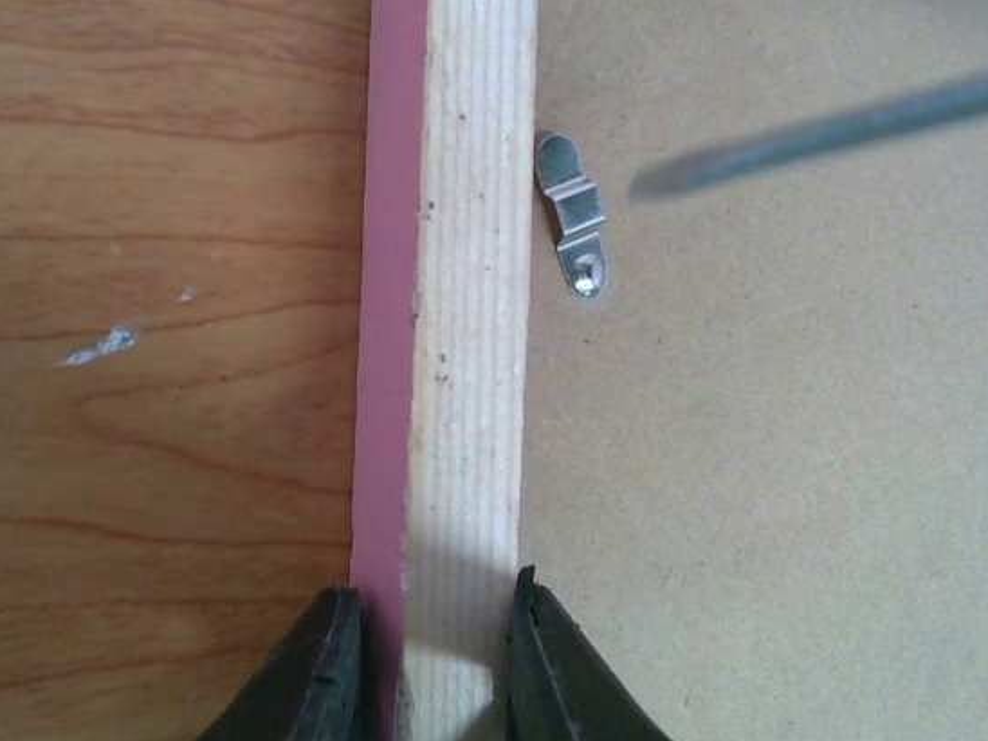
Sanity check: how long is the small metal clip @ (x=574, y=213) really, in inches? The longest visible dimension of the small metal clip @ (x=574, y=213) is 1.0 in.
